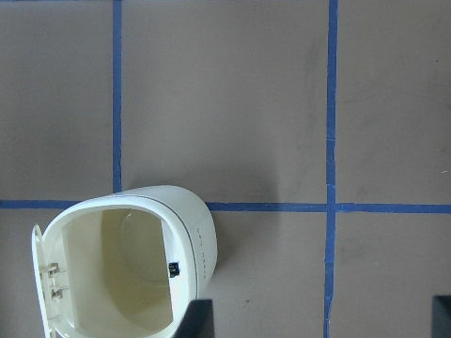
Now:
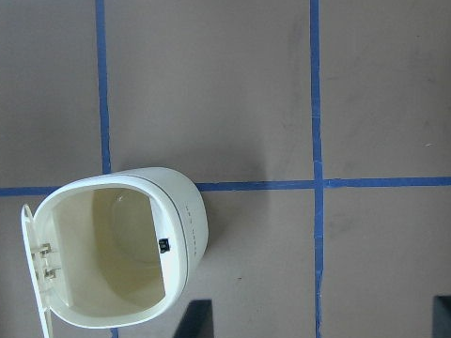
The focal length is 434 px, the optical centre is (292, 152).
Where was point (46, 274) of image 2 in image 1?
[53, 294]
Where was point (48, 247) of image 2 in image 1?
[56, 267]
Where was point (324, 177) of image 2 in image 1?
[337, 201]
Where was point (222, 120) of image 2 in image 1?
[235, 140]
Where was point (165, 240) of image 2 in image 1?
[175, 264]
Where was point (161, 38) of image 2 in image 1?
[177, 55]
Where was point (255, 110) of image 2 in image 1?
[269, 130]
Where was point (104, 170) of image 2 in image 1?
[115, 186]
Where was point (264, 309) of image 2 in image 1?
[271, 333]
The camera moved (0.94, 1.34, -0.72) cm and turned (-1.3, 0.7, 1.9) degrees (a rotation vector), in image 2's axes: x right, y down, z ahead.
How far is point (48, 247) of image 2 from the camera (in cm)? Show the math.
In image 1: (56, 267)
Lens distortion: small
Corrected for the turn = (56, 267) rotated by (1.3, -0.7, -1.9) degrees = (54, 265)
Shift in y = 265 - 247 = 18 px
Pixels from centre = 265 - 152 = 113 px
Depth = (focal length · move down - pixels from centre · move ahead) / shift = (434 · 1.34 - 113 · (-0.72)) / 18 = (581.56 - (-81.36)) / 18 = 662.92 / 18 = 36.8 cm
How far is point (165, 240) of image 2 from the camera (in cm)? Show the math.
In image 1: (175, 264)
Lens distortion: small
Corrected for the turn = (175, 264) rotated by (1.3, -0.7, -1.9) degrees = (174, 258)
Shift in y = 258 - 240 = 18 px
Pixels from centre = 258 - 152 = 106 px
Depth = (focal length · move down - pixels from centre · move ahead) / shift = (434 · 1.34 - 106 · (-0.72)) / 18 = (581.56 - (-76.32)) / 18 = 657.88 / 18 = 36.5 cm
